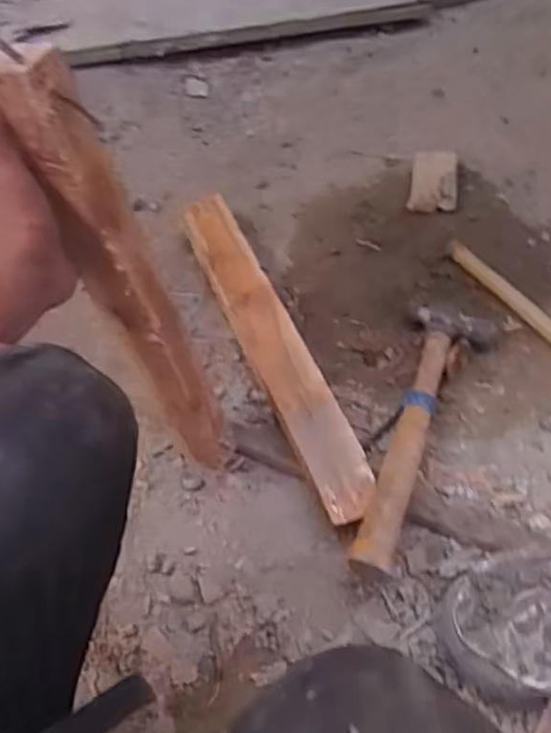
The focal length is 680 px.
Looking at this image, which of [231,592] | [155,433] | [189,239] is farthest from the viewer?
[189,239]

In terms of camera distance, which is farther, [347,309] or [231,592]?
[347,309]

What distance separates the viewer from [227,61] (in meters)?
1.00

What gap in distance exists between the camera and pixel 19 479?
346mm

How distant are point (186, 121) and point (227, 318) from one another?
34.5 cm

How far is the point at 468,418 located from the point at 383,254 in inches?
9.13

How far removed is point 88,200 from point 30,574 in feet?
0.81

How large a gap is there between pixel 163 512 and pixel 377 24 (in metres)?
0.78

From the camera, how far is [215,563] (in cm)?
67.1

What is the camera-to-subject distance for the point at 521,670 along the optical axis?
53.1cm

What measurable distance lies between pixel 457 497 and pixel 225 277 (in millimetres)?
365

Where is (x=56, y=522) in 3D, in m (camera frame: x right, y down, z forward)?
(-0.114, 0.081, 0.351)

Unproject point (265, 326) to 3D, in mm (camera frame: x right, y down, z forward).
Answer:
(-11, -44, 733)

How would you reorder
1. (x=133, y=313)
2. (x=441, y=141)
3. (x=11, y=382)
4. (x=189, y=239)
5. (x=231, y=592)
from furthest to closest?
1. (x=441, y=141)
2. (x=189, y=239)
3. (x=231, y=592)
4. (x=133, y=313)
5. (x=11, y=382)

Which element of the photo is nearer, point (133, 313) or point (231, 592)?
point (133, 313)

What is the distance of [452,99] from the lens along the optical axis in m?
0.96

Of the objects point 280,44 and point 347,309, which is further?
point 280,44

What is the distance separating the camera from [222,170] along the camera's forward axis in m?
0.93

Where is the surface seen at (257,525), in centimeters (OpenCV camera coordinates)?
(-1.9, 16.1, 69.0)

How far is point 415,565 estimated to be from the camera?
2.164ft

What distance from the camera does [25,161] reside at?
438 mm

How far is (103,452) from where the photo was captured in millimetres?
375

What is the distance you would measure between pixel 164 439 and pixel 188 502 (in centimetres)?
7.3
